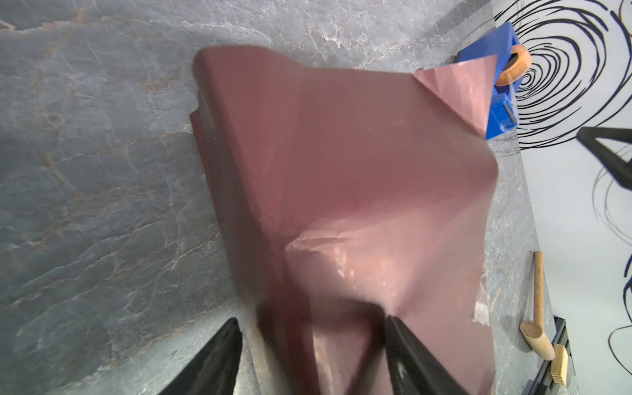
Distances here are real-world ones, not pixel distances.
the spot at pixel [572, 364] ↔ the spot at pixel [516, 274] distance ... 0.328 m
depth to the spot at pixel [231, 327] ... 0.085 m
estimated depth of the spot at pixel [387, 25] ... 0.260 m
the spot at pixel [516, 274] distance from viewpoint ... 0.386 m
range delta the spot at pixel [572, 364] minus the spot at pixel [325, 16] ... 0.283 m
